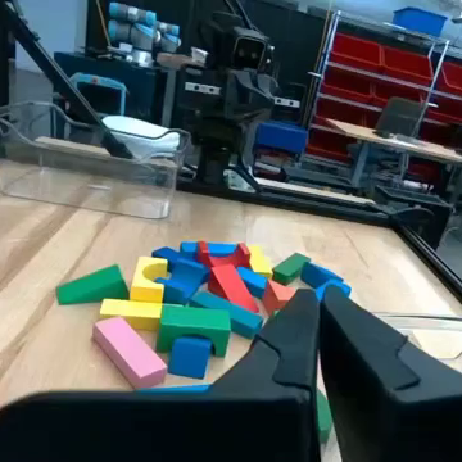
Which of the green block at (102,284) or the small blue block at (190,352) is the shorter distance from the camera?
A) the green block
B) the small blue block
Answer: B) the small blue block
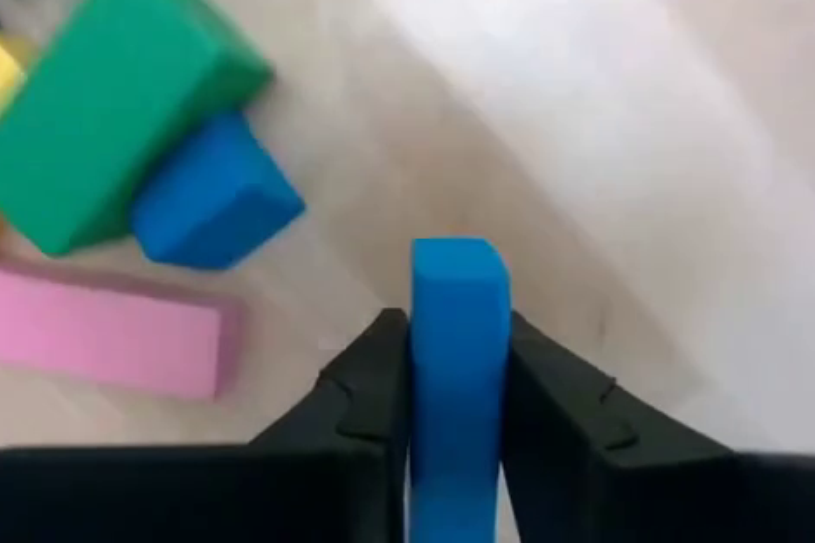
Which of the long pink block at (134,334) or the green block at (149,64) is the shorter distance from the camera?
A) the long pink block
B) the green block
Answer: B) the green block
